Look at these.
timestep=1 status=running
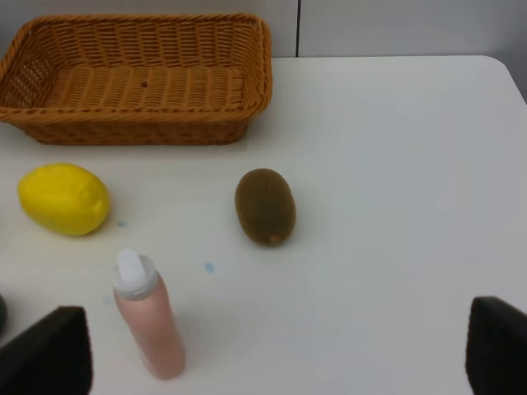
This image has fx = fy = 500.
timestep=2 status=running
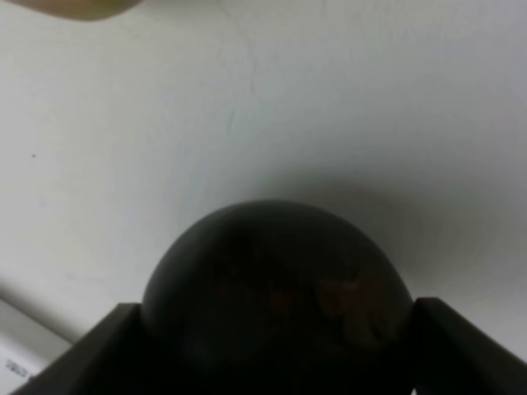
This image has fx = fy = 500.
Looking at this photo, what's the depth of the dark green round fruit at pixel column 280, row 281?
That's 96 mm.
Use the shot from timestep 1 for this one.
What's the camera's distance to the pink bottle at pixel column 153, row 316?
Roughly 313 mm from the viewpoint.
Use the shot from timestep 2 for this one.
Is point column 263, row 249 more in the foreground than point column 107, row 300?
Yes
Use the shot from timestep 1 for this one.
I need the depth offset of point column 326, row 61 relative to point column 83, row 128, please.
Looks like 167 mm.
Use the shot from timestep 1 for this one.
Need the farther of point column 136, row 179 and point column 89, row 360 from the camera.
That's point column 136, row 179.
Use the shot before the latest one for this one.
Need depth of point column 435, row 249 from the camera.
The depth is 481 mm.
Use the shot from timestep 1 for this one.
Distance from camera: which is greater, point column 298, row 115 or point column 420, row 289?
The farther one is point column 298, row 115.
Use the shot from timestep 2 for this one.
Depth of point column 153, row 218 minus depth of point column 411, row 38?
It's 24 mm farther away.
